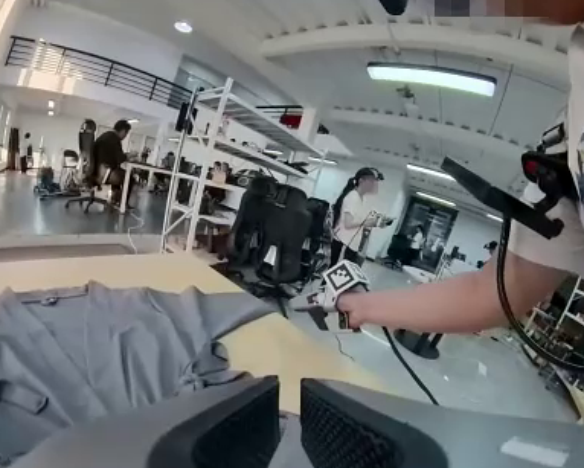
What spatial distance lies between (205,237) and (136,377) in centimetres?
196.3

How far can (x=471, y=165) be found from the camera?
3862 mm

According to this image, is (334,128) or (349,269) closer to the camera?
(349,269)

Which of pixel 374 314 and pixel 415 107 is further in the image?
pixel 415 107

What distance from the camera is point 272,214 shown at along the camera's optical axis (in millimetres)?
1923

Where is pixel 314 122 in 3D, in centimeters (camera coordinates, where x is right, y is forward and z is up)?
(39.0, 380.2, 190.0)

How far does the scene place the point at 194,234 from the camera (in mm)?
2152

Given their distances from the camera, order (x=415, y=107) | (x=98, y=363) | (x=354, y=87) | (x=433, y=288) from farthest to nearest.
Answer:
(x=354, y=87) → (x=415, y=107) → (x=433, y=288) → (x=98, y=363)

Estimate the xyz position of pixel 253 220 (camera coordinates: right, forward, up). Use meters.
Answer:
(-0.340, 2.055, 0.127)

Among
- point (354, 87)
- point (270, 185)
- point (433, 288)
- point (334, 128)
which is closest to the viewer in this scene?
point (433, 288)

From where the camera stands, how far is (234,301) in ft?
1.940

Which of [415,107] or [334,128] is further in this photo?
[334,128]

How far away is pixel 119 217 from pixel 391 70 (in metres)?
3.546

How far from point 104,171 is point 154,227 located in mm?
1054

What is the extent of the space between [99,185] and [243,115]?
2097 millimetres

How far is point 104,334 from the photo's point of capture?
31.0 cm

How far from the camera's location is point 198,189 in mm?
2075

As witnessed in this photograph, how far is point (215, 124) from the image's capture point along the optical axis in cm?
199.9

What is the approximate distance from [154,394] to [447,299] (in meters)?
0.490

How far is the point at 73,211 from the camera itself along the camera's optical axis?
92.93 inches

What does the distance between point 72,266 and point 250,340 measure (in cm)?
54.0

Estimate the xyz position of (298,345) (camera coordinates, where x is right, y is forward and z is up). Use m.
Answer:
(0.015, 0.494, -0.258)

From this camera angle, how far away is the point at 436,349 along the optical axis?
216.5 centimetres
